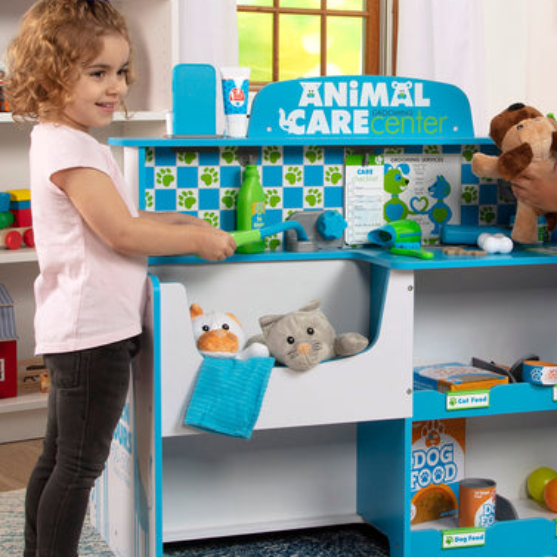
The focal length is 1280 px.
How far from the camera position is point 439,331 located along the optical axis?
2447 millimetres

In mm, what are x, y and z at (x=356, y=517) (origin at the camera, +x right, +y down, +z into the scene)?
(149, 455, 2446)

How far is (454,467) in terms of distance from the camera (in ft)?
7.98

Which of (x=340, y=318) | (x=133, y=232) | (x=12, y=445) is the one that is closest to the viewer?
(x=133, y=232)

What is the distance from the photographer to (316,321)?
2.17 meters

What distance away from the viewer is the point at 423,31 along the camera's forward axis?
13.7 feet

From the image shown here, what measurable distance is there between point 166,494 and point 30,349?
4.37 feet

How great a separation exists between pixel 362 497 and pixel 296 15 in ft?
6.97

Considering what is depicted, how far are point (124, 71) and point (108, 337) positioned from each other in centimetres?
42

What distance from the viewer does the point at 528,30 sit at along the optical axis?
4516 mm

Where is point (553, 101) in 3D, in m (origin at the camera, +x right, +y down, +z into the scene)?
(0.96, -0.62, 4.43)

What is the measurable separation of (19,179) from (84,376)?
1.62 metres

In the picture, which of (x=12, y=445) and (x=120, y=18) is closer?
(x=120, y=18)

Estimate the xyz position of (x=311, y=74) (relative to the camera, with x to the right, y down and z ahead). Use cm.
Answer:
(11, -68, 427)

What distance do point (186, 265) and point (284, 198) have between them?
0.23 meters

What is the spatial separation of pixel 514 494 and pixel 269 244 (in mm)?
733

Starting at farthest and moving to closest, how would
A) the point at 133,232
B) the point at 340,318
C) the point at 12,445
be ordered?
1. the point at 12,445
2. the point at 340,318
3. the point at 133,232

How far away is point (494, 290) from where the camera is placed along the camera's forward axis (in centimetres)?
246

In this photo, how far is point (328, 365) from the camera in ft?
7.05

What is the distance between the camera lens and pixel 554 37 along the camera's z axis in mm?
4410

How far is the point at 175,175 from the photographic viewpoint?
224cm

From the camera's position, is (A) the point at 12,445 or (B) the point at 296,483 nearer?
(B) the point at 296,483
